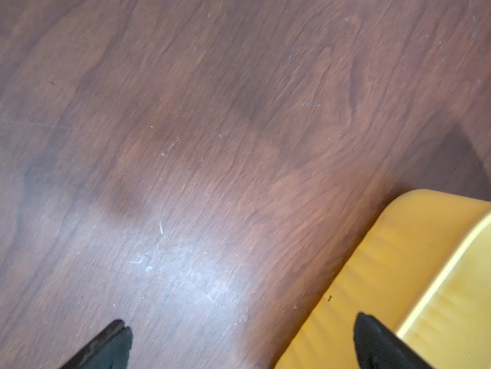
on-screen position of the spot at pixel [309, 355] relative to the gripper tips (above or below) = below
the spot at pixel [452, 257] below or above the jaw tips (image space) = above
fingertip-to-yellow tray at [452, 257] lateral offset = 12.8 centimeters right
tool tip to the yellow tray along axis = 5.1 centimeters
